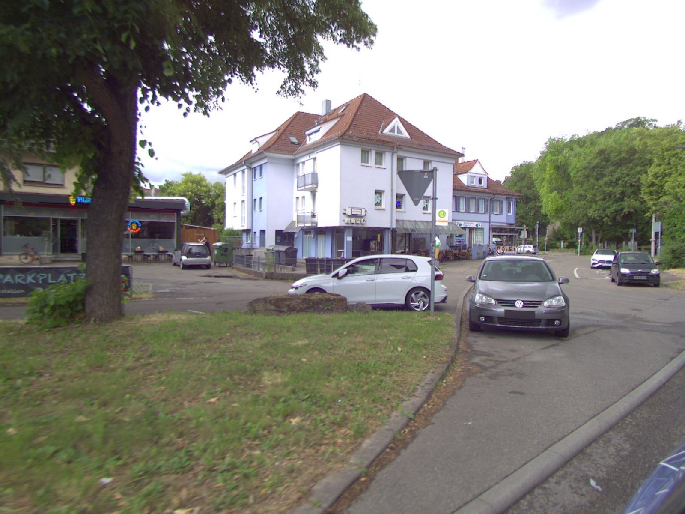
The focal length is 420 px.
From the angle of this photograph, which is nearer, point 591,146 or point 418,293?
point 418,293

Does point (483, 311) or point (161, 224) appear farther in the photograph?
point (161, 224)

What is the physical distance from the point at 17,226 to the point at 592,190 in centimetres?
6632

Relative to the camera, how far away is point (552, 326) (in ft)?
24.5

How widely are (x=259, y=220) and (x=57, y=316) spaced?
1226 inches

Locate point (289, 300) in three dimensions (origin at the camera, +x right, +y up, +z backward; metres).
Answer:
(-1.13, -0.87, -8.94)

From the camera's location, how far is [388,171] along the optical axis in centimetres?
3171

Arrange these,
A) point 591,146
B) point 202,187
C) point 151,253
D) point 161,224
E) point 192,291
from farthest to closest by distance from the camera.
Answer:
point 591,146 → point 202,187 → point 161,224 → point 151,253 → point 192,291

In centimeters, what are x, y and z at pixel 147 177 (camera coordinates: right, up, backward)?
(-407, 160, -876)

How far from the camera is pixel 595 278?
70.7ft

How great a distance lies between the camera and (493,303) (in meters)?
7.73

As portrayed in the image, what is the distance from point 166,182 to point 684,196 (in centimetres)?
5045

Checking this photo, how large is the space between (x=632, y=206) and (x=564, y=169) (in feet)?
75.4

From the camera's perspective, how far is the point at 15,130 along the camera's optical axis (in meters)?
8.51

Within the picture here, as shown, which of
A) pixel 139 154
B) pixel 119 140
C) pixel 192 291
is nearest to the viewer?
pixel 119 140

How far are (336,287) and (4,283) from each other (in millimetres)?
9176

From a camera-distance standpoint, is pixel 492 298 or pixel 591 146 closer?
pixel 492 298

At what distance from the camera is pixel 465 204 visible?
47.8 metres

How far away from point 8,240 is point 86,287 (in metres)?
22.0

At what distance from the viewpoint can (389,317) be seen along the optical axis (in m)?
8.05

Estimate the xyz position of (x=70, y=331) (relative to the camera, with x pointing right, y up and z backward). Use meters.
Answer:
(-4.18, -1.10, -6.43)

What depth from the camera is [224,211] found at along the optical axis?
4933 cm

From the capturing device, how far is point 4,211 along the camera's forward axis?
23.9 metres
